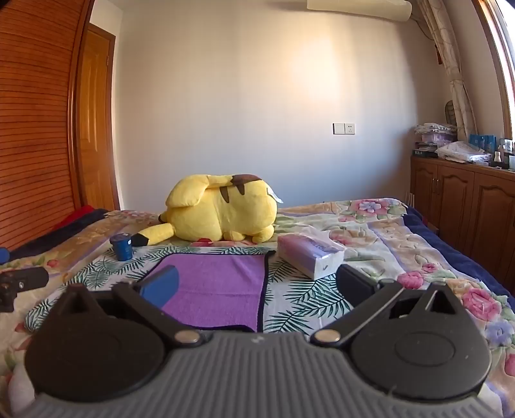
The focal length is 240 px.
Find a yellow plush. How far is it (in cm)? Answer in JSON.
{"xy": [215, 208], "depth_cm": 77.0}
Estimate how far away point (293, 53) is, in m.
1.496
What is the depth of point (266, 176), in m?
1.756
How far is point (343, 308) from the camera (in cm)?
38.1
